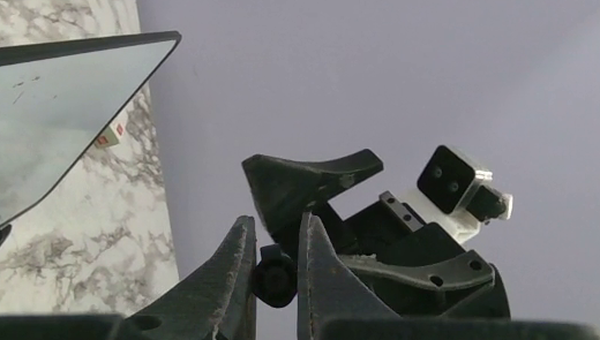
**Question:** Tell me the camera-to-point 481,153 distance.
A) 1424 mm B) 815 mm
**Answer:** B

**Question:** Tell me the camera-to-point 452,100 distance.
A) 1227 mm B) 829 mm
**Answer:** B

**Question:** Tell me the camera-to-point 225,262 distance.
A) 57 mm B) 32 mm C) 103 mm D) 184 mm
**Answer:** C

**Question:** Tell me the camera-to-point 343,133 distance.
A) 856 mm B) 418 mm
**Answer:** A

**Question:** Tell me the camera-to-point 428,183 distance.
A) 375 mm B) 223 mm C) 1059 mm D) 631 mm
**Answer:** A

